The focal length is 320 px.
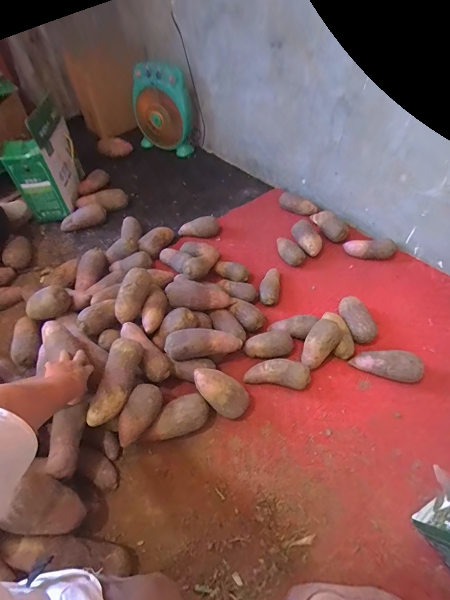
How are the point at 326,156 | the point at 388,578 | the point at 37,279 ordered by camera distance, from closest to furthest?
the point at 388,578 < the point at 37,279 < the point at 326,156

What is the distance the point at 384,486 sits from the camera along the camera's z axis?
0.702 meters

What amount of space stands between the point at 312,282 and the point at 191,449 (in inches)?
24.69

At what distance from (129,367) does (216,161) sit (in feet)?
3.507

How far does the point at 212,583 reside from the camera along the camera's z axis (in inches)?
23.55

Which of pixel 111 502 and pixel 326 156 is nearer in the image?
pixel 111 502

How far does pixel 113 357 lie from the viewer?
70.8 centimetres

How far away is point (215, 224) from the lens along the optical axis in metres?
1.199

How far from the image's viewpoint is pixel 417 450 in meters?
0.741

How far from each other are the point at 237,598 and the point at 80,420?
0.444 metres

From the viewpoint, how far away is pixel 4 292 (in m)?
0.930

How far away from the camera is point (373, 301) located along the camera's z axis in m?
0.988

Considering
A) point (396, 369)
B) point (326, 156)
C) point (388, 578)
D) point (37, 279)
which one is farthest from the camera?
point (326, 156)

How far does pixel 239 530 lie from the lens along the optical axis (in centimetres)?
64.8

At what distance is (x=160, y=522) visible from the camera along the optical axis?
2.165ft

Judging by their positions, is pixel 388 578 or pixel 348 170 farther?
pixel 348 170

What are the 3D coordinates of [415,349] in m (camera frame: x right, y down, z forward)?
(0.529, 0.136, 0.885)

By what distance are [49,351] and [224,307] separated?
45.3 cm

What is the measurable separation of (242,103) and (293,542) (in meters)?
1.380

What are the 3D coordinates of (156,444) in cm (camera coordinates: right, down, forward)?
(-15.6, 33.3, 73.3)

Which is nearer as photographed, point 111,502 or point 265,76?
point 111,502

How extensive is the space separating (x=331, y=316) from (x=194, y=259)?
43.9 centimetres

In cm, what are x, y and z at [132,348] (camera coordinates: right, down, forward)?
(-21.0, 10.9, 72.4)
